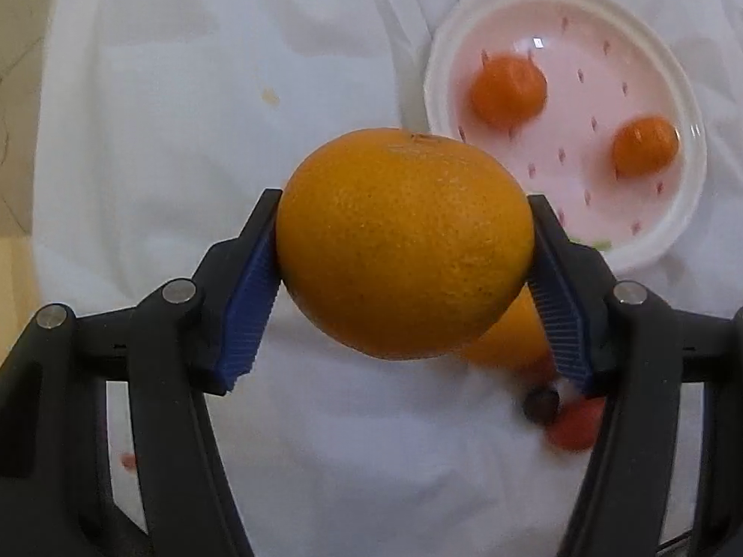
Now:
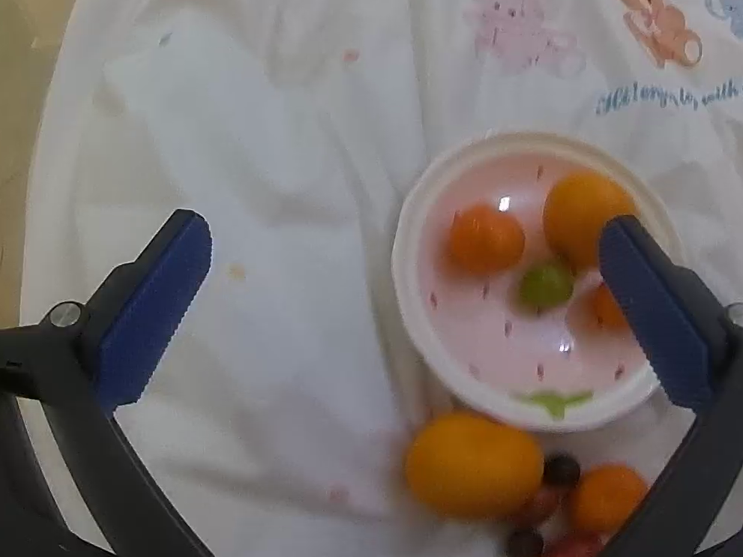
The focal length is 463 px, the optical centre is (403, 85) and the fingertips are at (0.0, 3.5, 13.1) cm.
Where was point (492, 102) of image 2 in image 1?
out of view
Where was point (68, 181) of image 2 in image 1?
[89, 26]
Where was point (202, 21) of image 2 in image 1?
out of view
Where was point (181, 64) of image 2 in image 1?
out of view
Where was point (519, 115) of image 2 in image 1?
out of view
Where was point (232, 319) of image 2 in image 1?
[266, 141]
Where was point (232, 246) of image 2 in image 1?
[264, 73]
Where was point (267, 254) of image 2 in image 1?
[300, 81]
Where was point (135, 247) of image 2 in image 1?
[165, 85]
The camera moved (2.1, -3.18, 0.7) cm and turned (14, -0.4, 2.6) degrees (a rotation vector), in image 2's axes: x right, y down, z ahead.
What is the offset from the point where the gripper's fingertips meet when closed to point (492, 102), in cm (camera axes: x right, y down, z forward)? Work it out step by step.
In image 1: out of view, so can't triangulate
Depth ~ 33.9 cm
Right of the camera ~ 6.7 cm
Down from the camera ~ 1.3 cm
Offset = (right, down, depth) - fingertips = (6.7, 1.3, 33.9) - (0.0, 3.5, 13.1) = (6.7, -2.2, 20.8) cm
Would closing now pinch that exact spot? no
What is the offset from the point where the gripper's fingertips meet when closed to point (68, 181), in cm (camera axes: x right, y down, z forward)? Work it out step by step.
In image 1: (89, 26)
Lens distortion: too large to triangulate
Depth ~ 24.3 cm
Right of the camera ~ -22.2 cm
Down from the camera ~ 6.4 cm
Offset = (right, down, depth) - fingertips = (-22.2, 6.4, 24.3) - (0.0, 3.5, 13.1) = (-22.2, 2.9, 11.2) cm
Would closing now pinch that exact spot? no
